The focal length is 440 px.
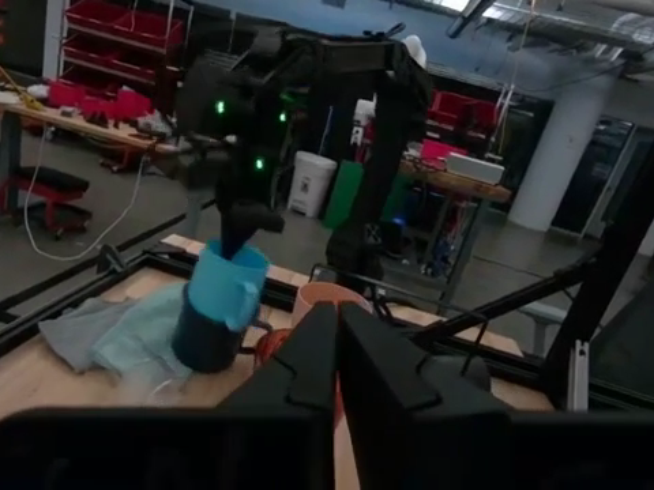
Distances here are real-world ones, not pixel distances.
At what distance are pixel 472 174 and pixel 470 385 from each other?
8.143 feet

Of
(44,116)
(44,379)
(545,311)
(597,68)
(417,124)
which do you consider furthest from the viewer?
(597,68)

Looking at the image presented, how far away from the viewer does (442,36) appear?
517.0 centimetres

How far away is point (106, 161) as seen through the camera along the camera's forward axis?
449.3 cm

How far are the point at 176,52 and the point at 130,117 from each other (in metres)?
2.440

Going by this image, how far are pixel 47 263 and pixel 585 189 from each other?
574.5 cm

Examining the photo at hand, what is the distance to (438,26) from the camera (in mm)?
5143

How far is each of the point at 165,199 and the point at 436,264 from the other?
8.223ft

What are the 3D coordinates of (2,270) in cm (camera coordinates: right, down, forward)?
(-171.3, 13.3, 220.2)

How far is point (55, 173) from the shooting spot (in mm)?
2762

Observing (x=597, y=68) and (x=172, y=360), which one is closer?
(x=172, y=360)

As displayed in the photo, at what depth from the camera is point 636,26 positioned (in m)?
4.656

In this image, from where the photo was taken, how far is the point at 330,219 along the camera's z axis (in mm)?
4376

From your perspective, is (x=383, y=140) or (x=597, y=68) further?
(x=597, y=68)

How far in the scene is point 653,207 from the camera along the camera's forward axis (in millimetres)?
655

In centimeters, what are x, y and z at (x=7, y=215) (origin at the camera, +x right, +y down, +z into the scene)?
(-205.5, -18.9, 269.2)

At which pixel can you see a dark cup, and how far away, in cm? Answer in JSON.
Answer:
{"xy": [205, 345], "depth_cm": 52.1}

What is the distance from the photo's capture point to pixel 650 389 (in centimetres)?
118.4
